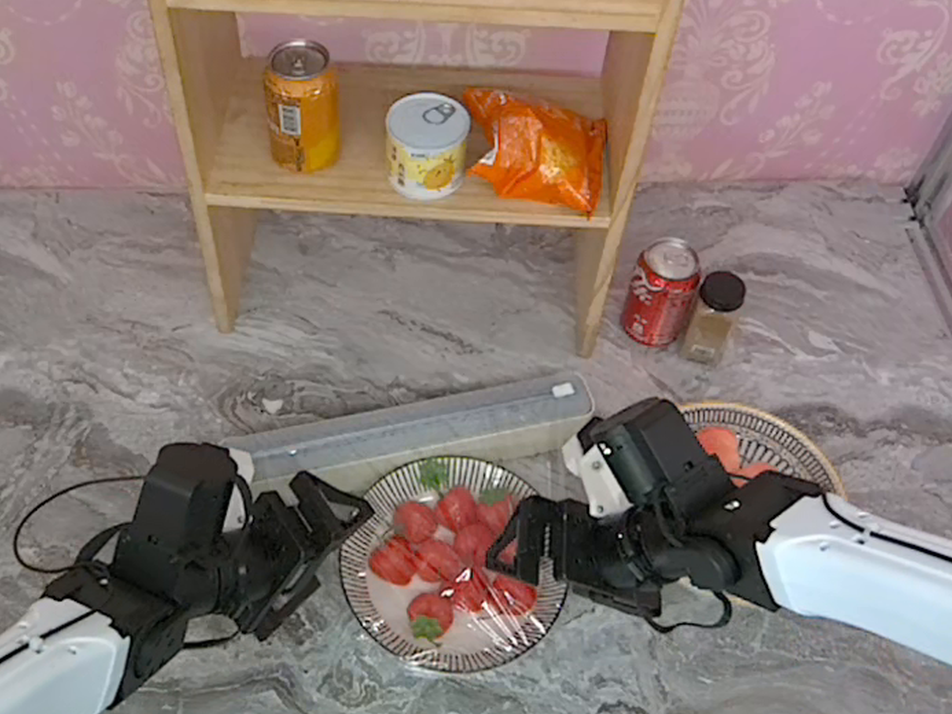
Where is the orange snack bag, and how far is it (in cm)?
(539, 150), 90.3 cm
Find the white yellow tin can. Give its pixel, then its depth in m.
(426, 133), 0.904 m
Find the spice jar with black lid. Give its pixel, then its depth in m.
(723, 291), 1.011 m
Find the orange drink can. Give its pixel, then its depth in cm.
(301, 78), 87.4 cm
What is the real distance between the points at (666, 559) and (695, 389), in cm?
36.6
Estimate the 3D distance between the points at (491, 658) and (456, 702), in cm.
5.1
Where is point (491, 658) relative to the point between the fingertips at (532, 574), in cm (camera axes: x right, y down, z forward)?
-3.9, 6.0, -3.3
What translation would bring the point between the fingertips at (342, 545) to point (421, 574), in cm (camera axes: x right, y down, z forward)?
6.8, 3.4, 3.3
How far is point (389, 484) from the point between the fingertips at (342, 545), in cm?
9.7
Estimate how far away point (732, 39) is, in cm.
109.9
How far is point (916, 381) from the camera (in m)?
1.065
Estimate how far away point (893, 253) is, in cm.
117.9
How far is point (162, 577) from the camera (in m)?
0.683
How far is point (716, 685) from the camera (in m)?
0.865
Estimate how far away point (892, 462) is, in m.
1.002
